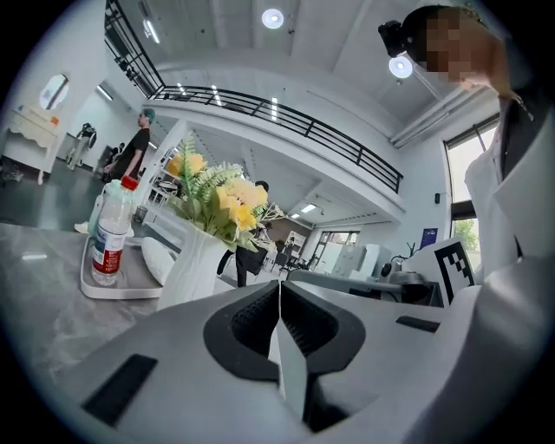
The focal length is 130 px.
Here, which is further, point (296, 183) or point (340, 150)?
point (296, 183)

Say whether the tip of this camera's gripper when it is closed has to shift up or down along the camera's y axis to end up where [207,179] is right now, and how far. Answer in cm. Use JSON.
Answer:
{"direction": "up", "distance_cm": 11.1}

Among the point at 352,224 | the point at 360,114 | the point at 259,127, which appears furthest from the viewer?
the point at 352,224

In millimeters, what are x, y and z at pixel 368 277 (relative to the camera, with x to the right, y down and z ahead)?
(1842, 1200, 2241)

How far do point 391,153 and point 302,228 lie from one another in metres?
4.929

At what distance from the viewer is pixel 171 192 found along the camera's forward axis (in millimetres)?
2449

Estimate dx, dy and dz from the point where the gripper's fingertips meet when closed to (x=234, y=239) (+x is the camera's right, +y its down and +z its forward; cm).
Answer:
(-7.0, -2.4, 6.7)

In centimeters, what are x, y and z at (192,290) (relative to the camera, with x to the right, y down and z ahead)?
(-13.2, 11.0, 16.3)

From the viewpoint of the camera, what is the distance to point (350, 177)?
2353 millimetres

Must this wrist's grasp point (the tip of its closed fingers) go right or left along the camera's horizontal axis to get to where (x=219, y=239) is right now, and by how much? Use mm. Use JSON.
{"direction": "left", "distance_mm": 94}

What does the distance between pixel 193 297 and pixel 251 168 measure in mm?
4195

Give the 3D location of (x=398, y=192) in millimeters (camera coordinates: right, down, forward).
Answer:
(3120, -696, 2682)

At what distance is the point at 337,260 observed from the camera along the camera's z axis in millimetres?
3571

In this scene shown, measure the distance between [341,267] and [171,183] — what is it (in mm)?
4780

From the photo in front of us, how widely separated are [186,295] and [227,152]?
444.4 centimetres

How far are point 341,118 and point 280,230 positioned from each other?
207.32 inches

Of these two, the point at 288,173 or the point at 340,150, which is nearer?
the point at 340,150

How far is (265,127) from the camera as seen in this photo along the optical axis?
2.206 m

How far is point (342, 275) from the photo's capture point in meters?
3.040

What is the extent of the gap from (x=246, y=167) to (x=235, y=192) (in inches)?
167.19

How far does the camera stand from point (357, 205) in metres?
3.423

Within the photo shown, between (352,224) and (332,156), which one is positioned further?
(352,224)

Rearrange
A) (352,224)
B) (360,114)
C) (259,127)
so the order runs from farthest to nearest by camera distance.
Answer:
(352,224) → (360,114) → (259,127)

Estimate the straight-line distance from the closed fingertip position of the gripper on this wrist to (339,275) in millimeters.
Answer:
3757

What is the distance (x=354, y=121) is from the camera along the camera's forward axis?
291.4 cm

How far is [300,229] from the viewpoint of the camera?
6.614m

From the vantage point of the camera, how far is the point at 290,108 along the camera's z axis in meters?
2.554
